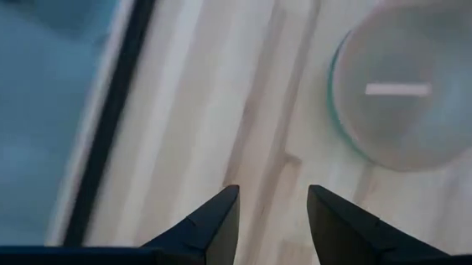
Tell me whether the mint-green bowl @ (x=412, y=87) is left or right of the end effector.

right

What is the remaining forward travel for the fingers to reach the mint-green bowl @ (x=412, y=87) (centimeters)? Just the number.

24.1

